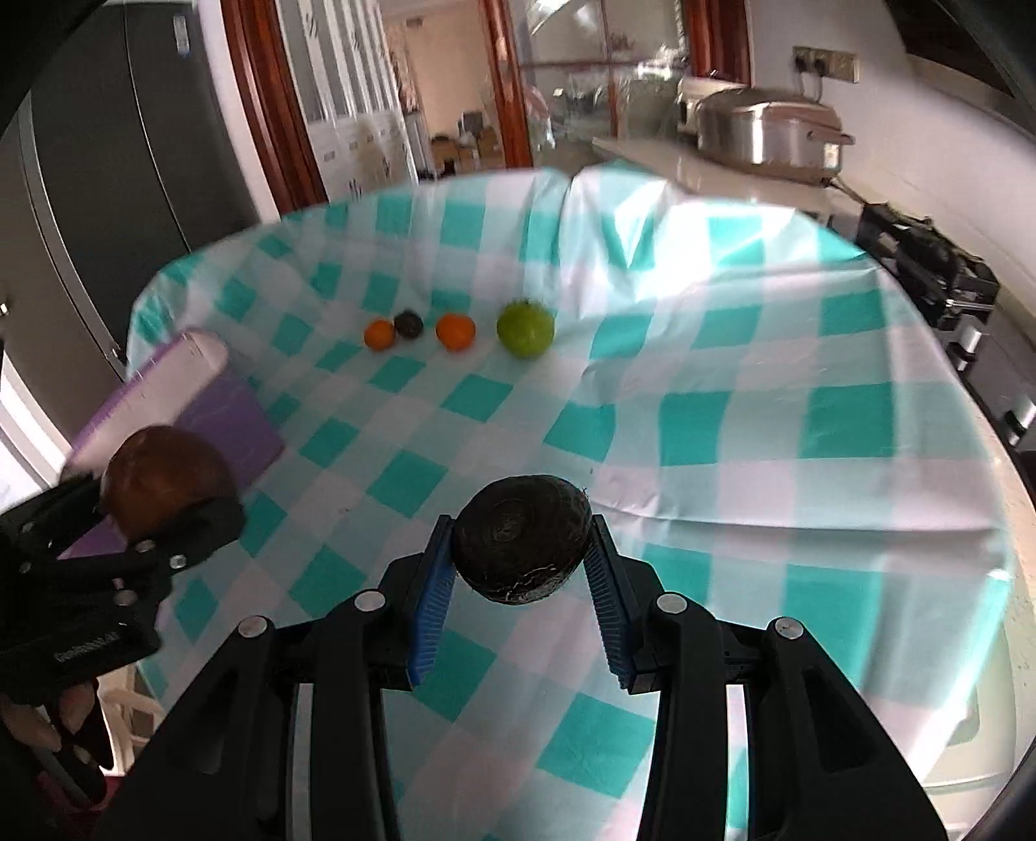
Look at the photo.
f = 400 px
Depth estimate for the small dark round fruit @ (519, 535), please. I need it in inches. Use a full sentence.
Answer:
From the lens, the small dark round fruit @ (519, 535) is about 4.2 in away.
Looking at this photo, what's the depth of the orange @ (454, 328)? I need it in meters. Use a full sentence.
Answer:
Seen from the camera, the orange @ (454, 328) lies at a depth of 0.430 m.
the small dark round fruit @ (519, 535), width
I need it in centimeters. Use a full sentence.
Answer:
The width of the small dark round fruit @ (519, 535) is 3.7 cm.
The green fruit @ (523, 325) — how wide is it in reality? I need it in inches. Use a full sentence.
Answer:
For the green fruit @ (523, 325), the width is 2.3 in.
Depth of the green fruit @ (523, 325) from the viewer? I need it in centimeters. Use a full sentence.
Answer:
The camera sees the green fruit @ (523, 325) at a depth of 39.1 cm.
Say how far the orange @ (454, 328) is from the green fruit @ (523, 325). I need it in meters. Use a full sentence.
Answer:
As the crow flies, the orange @ (454, 328) to the green fruit @ (523, 325) is 0.086 m.
